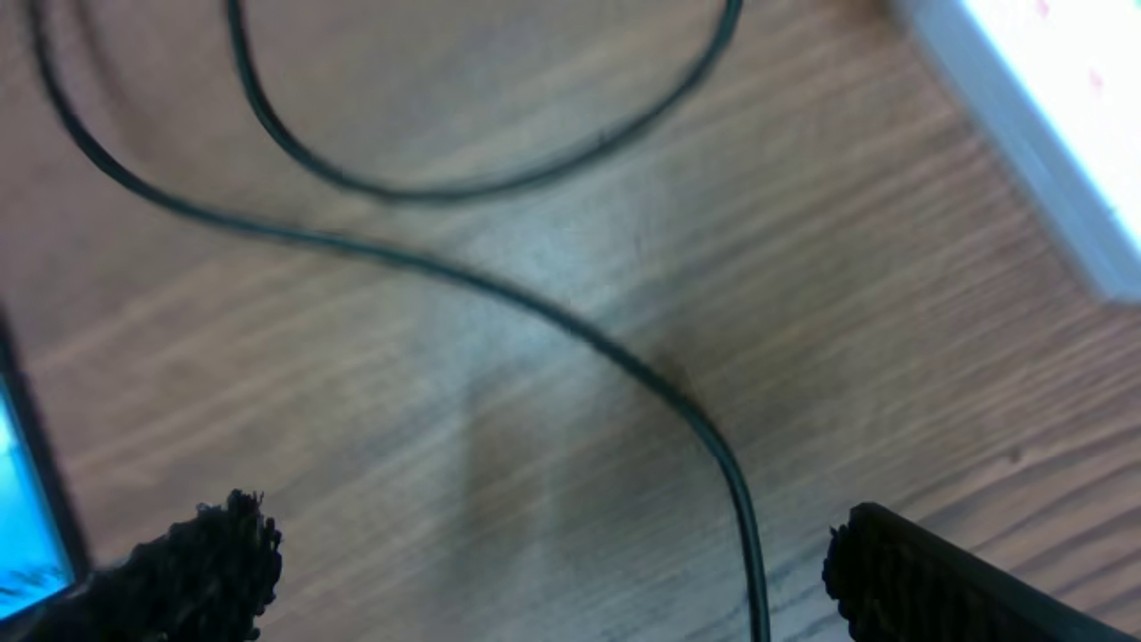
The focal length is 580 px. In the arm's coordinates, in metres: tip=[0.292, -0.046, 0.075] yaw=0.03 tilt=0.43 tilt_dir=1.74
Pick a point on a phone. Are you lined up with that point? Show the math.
Phone: at (45, 564)
Where the gripper would land: (583, 430)
Error right in the image ≈ -0.172 m
Error up in the image ≈ -0.046 m
Image right, in the arm's axes = (cos(yaw), sin(yaw)) = (cos(0.03), sin(0.03)) = (1.000, 0.030)
Image up, in the arm's axes = (-sin(yaw), cos(yaw)) = (-0.030, 1.000)
Move = error right × image right + error up × image up = -0.172 × (1.000, 0.030) + (-0.046) × (-0.030, 1.000) = (-0.171, -0.051) m
Target = tip + move = (0.292, -0.046) + (-0.171, -0.051) = (0.121, -0.097) m
Length of the move = √((-0.171)² + (-0.051)²) = 0.178 m
Lined up (within 0.02 m)? 0.178 ≥ 0.02, so no
